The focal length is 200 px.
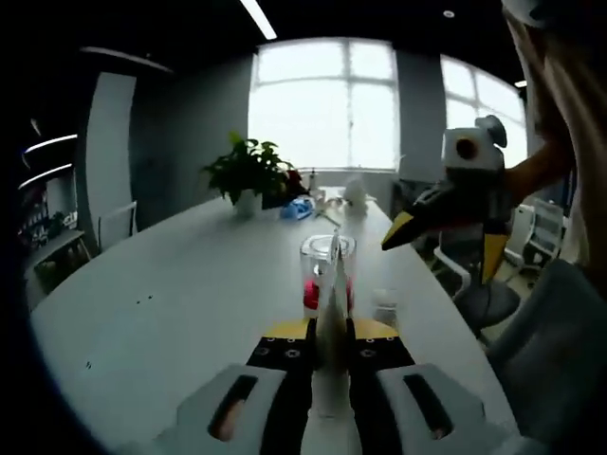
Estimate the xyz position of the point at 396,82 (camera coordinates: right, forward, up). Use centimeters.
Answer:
(83.5, 168.9, 169.8)

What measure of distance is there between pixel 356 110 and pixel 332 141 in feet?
1.537

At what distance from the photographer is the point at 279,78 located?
181.2cm

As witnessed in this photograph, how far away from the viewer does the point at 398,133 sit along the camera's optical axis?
1.903 m

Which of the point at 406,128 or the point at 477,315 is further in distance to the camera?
the point at 406,128

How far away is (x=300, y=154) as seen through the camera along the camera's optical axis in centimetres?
213.7

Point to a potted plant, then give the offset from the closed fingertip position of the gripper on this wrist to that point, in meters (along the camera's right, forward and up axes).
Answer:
(248, 175), offset (-0.303, 0.637, 0.284)

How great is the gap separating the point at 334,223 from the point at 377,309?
18.78 inches

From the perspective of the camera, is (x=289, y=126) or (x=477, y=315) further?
(x=289, y=126)

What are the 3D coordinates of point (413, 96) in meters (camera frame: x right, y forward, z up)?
(1.024, 1.726, 1.557)

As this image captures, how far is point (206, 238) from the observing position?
24.01 inches

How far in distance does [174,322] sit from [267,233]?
440 mm

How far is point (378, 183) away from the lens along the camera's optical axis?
7.092ft

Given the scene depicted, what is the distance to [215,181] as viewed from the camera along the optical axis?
29.27 inches

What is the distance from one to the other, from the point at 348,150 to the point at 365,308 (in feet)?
6.856

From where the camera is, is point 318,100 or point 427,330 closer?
point 427,330

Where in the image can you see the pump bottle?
(324, 275)

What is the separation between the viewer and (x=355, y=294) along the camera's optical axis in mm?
345

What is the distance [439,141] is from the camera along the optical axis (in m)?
1.873
